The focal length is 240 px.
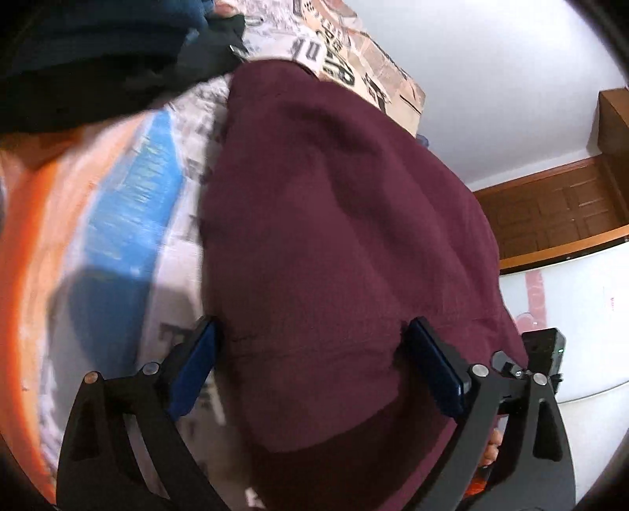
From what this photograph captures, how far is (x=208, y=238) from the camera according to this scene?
11.2cm

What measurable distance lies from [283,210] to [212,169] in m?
0.064

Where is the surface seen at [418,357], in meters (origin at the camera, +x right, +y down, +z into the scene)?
(0.046, 0.046, 0.092)

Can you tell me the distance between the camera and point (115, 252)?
0.276 ft

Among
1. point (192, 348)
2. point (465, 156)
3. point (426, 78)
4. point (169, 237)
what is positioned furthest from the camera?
point (465, 156)

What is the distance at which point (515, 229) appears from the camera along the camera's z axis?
4.702 feet

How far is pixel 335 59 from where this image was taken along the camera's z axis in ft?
0.689

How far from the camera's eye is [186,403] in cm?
6.3

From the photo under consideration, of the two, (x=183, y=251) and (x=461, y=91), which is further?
(x=461, y=91)

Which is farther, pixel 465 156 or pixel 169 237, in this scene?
pixel 465 156

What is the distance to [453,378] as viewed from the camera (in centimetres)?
6.5

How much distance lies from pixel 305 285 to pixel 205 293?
5.2cm

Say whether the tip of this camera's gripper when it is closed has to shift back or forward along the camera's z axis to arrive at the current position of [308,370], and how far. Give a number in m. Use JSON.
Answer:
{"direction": "back", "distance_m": 0.045}

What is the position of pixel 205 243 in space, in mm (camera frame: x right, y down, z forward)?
(-55, -5, 113)

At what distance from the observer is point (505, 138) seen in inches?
49.54

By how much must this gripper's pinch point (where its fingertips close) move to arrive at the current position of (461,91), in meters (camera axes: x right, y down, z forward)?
(0.919, -1.053, 0.920)

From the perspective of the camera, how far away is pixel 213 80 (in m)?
0.145

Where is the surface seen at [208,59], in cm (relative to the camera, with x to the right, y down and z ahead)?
(-7.8, -14.2, 12.0)

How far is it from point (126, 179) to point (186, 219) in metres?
0.044

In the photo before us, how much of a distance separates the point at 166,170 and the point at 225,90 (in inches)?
3.54

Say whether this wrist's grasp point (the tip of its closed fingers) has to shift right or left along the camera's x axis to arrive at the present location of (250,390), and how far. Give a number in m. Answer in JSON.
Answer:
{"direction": "left", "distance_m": 0.027}

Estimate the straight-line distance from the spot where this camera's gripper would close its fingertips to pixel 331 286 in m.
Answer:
0.043

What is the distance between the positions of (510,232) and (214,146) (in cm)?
210.7

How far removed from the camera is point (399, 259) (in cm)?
11.6

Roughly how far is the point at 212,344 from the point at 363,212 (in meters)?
0.093

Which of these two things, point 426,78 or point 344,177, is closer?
point 344,177

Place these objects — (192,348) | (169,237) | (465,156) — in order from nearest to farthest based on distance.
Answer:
(192,348) < (169,237) < (465,156)
